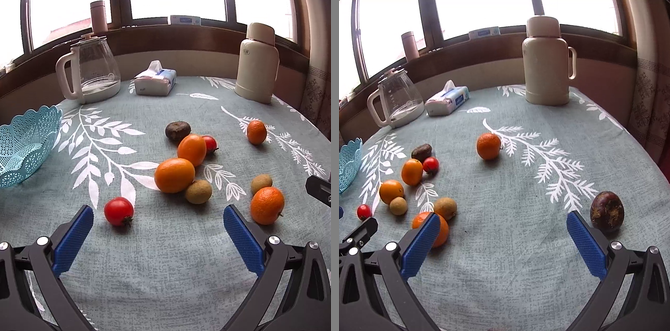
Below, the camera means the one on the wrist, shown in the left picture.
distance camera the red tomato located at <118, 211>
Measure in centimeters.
14.1
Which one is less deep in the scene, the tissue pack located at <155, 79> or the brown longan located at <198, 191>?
brown longan
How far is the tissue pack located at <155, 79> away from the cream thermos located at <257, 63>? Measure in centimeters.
28.9
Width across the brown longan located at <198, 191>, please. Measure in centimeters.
2.9
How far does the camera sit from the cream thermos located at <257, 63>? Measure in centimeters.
31.7
